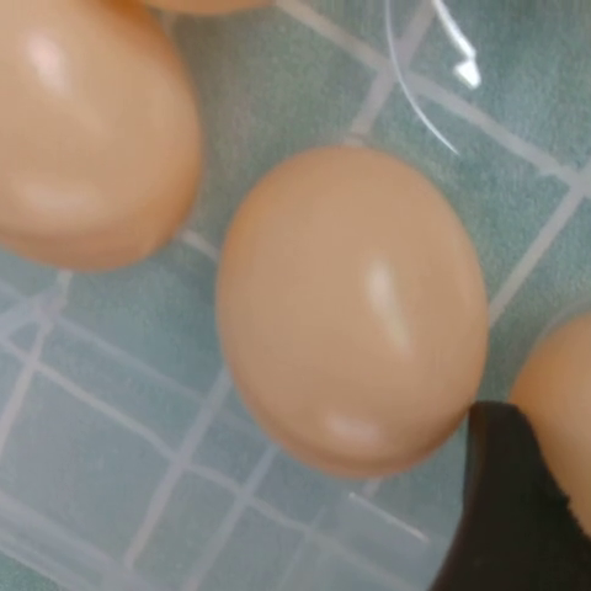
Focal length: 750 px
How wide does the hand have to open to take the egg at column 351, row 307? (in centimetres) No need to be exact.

4

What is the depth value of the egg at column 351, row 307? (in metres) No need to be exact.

0.11

